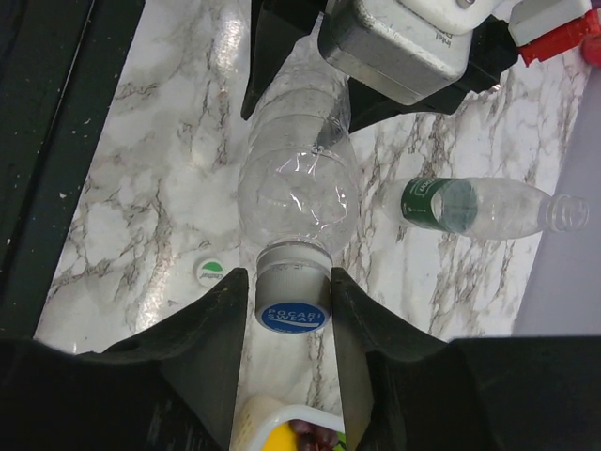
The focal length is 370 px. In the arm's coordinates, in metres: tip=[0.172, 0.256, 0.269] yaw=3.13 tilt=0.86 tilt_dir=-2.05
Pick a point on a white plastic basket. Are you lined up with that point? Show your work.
White plastic basket: pixel (264, 412)
Going straight down, the gripper lands at: (287, 276)
Error right in the picture ~ 0.061 m (as if seen from straight overhead; perspective puts the point's pixel left of the landing spot)
Error up in the picture ~ -0.195 m
Picture right, in the arm's axes = (cos(yaw), sin(yaw)) = (cos(3.13), sin(3.13)) = (-1.000, 0.012)
Picture up, in the arm's axes = (-sin(yaw), cos(yaw)) = (-0.012, -1.000)
Move = error right * picture right + error up * picture up = 0.061 * (-1.000, 0.012) + (-0.195) * (-0.012, -1.000) = (-0.059, 0.196) m
New position = tip + move = (0.172, 0.256) + (-0.059, 0.196) = (0.113, 0.452) m
Distance to move = sqrt((-0.059)**2 + 0.196**2) = 0.205 m
Lined up (within 0.02 m)? 0.205 >= 0.02, so no
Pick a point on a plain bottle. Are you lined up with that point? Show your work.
Plain bottle: pixel (486, 209)
Going straight down, the gripper lands at: (287, 276)
Error right in the picture ~ 0.252 m
Error up in the picture ~ 0.009 m
Picture right, in the arm's axes = (cos(yaw), sin(yaw)) = (cos(3.13), sin(3.13)) = (-1.000, 0.012)
Picture up, in the arm's axes = (-sin(yaw), cos(yaw)) = (-0.012, -1.000)
Move = error right * picture right + error up * picture up = 0.252 * (-1.000, 0.012) + 0.009 * (-0.012, -1.000) = (-0.252, -0.006) m
New position = tip + move = (0.172, 0.256) + (-0.252, -0.006) = (-0.080, 0.250) m
Distance to move = sqrt((-0.252)**2 + (-0.006)**2) = 0.252 m
Lined up (within 0.02 m)? 0.252 >= 0.02, so no
